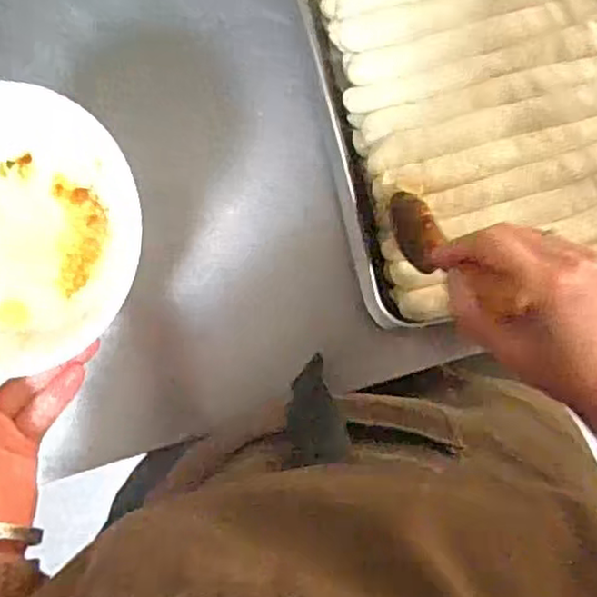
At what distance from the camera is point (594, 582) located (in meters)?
0.18

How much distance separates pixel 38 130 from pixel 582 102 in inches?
14.23

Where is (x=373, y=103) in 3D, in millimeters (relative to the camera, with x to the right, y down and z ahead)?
(56, -144, 501)

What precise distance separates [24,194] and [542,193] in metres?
0.35

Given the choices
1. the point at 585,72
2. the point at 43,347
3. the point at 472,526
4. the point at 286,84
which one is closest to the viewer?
the point at 472,526

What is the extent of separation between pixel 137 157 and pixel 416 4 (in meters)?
0.24

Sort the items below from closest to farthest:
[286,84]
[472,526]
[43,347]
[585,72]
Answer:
1. [472,526]
2. [43,347]
3. [585,72]
4. [286,84]

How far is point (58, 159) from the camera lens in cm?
38.2

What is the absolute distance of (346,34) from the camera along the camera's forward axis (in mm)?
501

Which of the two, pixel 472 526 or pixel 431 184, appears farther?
pixel 431 184

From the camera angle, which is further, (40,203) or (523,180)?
(523,180)

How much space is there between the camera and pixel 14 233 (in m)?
0.39

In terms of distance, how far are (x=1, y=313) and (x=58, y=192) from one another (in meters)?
0.07

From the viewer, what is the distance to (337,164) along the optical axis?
500 millimetres

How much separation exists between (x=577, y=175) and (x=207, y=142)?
286 mm

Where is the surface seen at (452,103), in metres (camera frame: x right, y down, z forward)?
(0.114, -0.144, 0.494)

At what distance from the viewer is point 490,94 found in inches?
19.30

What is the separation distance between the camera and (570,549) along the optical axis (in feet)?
0.63

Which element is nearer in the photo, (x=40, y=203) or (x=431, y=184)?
(x=40, y=203)

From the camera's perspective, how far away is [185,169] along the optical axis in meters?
0.56

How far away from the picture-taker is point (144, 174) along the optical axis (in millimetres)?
551

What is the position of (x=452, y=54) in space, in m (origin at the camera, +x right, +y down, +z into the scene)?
(0.115, -0.180, 0.494)

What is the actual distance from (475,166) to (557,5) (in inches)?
5.19
